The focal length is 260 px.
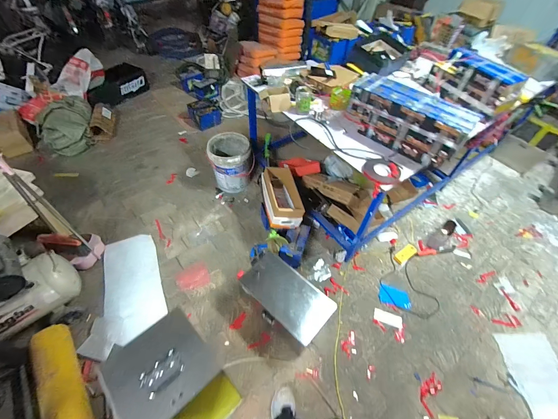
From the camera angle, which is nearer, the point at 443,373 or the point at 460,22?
the point at 443,373

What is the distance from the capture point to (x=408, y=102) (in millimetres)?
1173

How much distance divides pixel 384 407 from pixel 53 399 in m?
1.431

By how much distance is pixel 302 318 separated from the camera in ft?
4.109

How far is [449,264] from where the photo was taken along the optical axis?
169.5 cm

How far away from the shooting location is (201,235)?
5.788ft

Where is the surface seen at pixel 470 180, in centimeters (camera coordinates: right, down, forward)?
(164.3, -24.9, 224.5)

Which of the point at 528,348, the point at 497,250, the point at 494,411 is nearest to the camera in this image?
the point at 494,411

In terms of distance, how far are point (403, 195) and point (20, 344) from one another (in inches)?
95.75

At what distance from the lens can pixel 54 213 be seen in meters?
1.404

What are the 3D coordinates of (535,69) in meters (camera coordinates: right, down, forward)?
(1.918, -1.046, 1.954)

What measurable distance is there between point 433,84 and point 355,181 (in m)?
0.782

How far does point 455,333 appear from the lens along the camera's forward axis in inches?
56.77

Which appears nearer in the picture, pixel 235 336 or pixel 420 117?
pixel 420 117

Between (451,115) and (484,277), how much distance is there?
45.90 inches

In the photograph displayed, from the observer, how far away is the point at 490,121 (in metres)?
1.489

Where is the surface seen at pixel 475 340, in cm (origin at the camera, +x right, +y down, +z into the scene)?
(107.5, 72.0, 142.4)

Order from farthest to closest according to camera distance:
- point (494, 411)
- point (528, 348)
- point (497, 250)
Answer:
point (497, 250), point (528, 348), point (494, 411)

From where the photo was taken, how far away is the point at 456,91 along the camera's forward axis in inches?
61.19

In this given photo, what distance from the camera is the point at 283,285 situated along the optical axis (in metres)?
1.322

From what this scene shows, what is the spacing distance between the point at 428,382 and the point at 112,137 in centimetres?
275.9

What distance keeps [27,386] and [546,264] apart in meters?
2.987

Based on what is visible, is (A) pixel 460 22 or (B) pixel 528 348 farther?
(A) pixel 460 22
